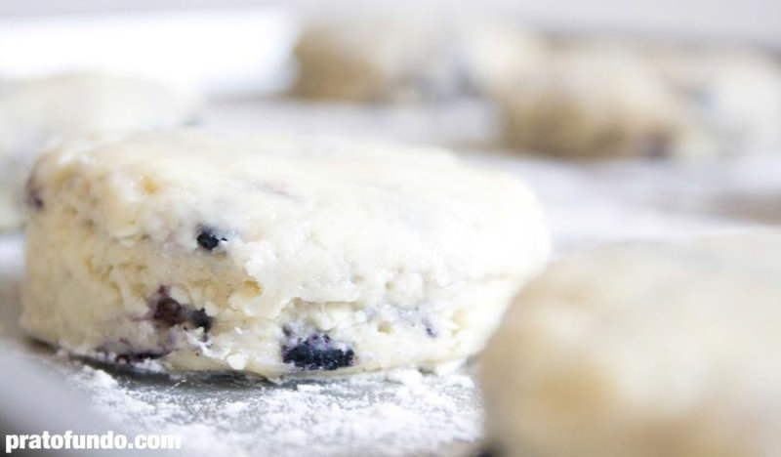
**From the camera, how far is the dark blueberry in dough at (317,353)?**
22.6cm

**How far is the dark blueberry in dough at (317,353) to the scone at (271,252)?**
1.4cm

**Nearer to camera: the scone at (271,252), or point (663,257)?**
point (663,257)

